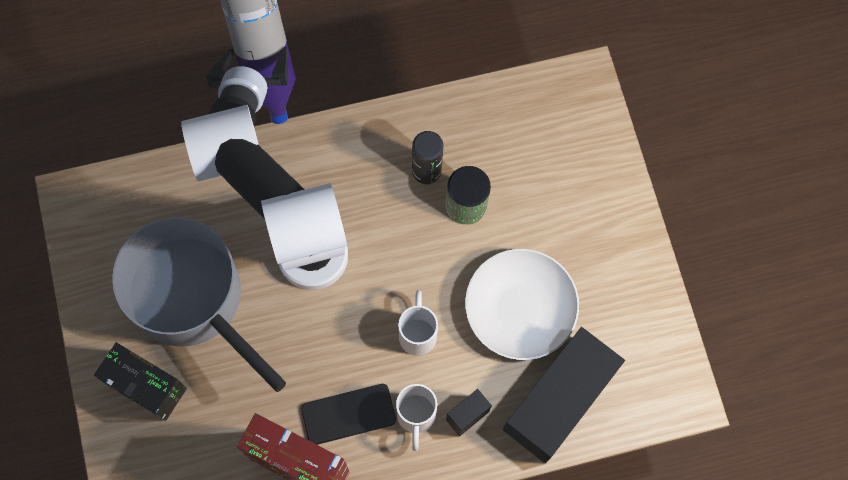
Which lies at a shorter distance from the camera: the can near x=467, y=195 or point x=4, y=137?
The can near x=467, y=195.
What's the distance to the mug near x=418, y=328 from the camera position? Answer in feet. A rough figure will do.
7 feet.
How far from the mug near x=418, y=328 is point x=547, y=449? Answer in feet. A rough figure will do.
1 foot.
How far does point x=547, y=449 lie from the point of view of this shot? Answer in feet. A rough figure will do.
7 feet.
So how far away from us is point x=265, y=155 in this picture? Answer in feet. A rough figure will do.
6 feet.
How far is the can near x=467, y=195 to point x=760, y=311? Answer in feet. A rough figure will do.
3 feet.
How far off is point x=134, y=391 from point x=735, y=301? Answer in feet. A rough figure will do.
5 feet.
